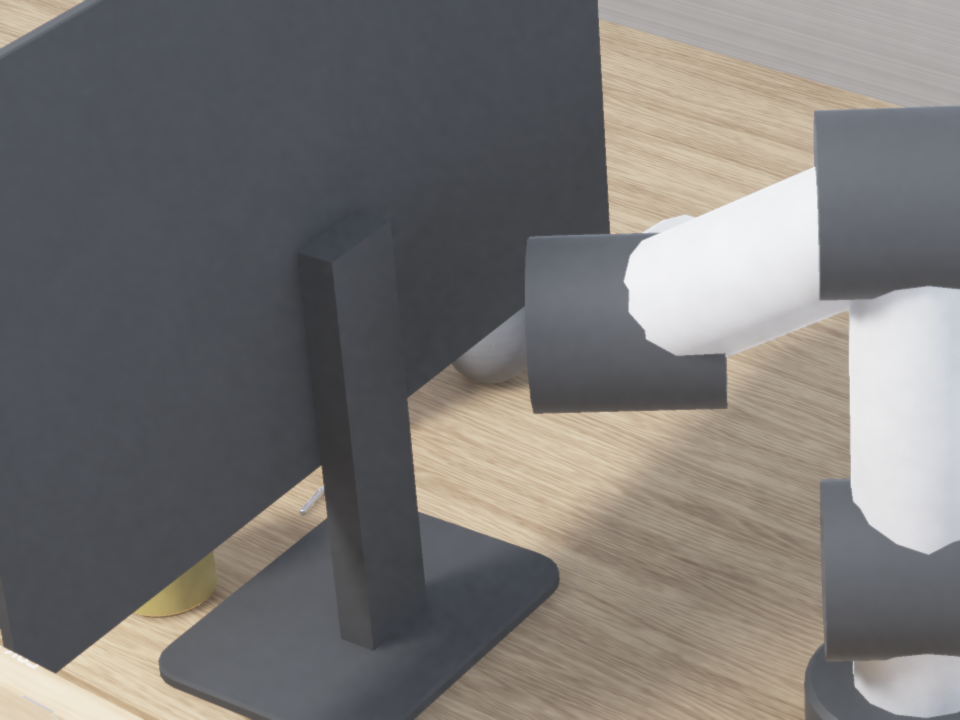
Q: what is distance of the monitor at 272,321 to the camera
Measure in m.
A: Close to 1.75 meters.
Q: Who is nearer to the camera, pixel 607,122 or pixel 521,320?
A: The closer one is pixel 521,320.
Q: Is pixel 233,77 nearer to the camera than pixel 644,77, or the other way round?
A: Looks like pixel 233,77.
Q: depth of pixel 596,177
Measure in m.
A: About 2.00 meters.
Q: How far away does pixel 831,72 sit from the point where this was shot (m)?
A: That's 2.50 meters.
Q: From this vantage point, how far off is pixel 229,444 (m)?
A: Roughly 1.74 meters from the viewpoint.
Q: Roughly how far is the monitor at 272,321 from pixel 229,444 in the actual scene (m)?
A: Looks like 0.07 meters.
